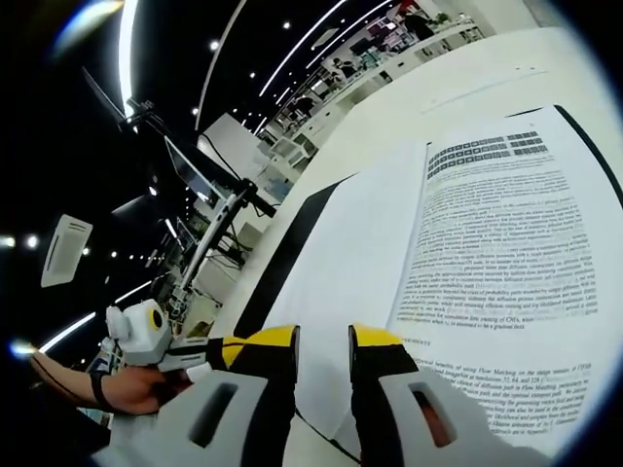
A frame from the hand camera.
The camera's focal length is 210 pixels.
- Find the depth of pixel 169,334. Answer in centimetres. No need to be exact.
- 20 centimetres or so.
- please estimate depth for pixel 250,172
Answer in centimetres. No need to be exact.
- Maybe 404 centimetres.
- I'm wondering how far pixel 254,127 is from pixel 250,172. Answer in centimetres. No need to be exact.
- My estimate is 192 centimetres.
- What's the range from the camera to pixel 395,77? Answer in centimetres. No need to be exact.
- 153 centimetres.
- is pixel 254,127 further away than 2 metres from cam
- yes
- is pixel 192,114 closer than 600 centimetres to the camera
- yes
